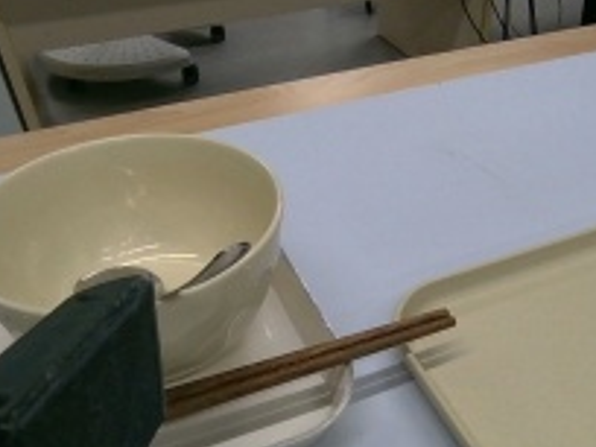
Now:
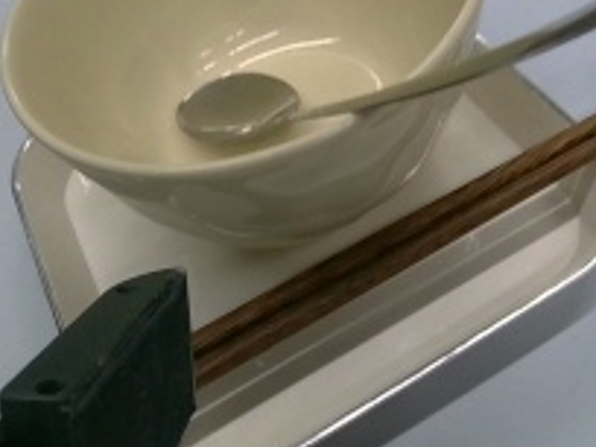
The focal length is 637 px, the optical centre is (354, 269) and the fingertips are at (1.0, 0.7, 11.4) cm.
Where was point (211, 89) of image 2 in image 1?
[107, 273]
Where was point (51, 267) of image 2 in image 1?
out of view
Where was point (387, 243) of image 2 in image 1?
[180, 394]
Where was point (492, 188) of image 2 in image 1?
[263, 370]
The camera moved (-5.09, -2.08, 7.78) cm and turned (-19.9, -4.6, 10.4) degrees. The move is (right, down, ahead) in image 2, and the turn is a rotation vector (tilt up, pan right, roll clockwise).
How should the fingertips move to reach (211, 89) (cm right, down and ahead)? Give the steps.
In image 1: (107, 273)
Lens distortion: small
With the camera's turn undone = (107, 273) rotated by (19.9, 4.6, -10.4) degrees = (139, 90)
Shift in x = 139 - 211 = -72 px
Pixels from centre = 139 - 354 = -215 px
Depth = (focal length * move right - pixels from centre * move ahead) / shift = (637 * (-5.09) - (-215) * 7.78) / (-72) = (-3242.33 - (-1672.7)) / (-72) = -1569.63 / (-72) = 21.8 cm
Right of the camera = (x - centre x) * depth / focal length = (211 - 354) * 21.8 / 637 = -4.9 cm
Down from the camera = (y - centre y) * depth / focal length = (89 - 269) * 21.8 / 637 = -6.2 cm
Offset = (right, down, depth) - fingertips = (-4.9, -6.2, 21.8) - (1.0, 0.7, 11.4) = (-5.9, -6.9, 10.4) cm
If I closed now, would that point be between the fingertips? no
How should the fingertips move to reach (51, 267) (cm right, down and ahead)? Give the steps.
In image 1: out of view, so can't triangulate
Depth by eye: about 18.6 cm
Right of the camera = (x - centre x) * depth / focal length = (51 - 354) * 18.6 / 637 = -8.8 cm
Down from the camera = (y - centre y) * depth / focal length = (267 - 269) * 18.6 / 637 = -0.1 cm
Offset = (right, down, depth) - fingertips = (-8.8, -0.1, 18.6) - (1.0, 0.7, 11.4) = (-9.8, -0.8, 7.2) cm
If I closed now, would that point be between the fingertips? no
